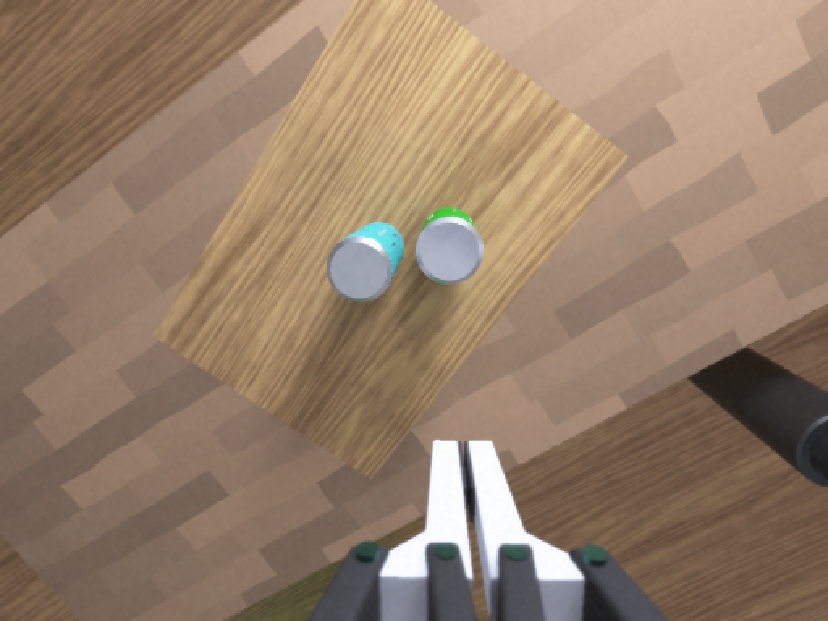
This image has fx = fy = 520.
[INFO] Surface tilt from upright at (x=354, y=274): 90 deg
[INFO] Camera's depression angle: 75 deg
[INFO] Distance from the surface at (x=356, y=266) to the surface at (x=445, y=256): 7.0 centimetres
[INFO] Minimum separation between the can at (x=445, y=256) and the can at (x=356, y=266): 2.0 centimetres
